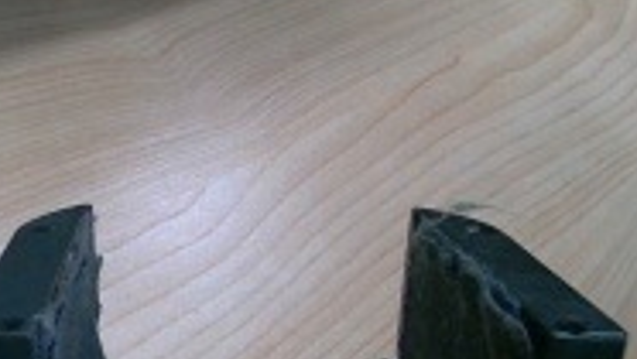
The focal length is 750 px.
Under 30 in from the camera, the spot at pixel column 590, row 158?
Yes
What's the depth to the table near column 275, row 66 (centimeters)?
Roughly 28 cm
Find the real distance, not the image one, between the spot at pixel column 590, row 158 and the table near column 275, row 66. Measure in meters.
Roughly 0.16 m
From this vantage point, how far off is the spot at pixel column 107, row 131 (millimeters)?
Roughly 218 mm
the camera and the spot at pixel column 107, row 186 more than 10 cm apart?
Yes
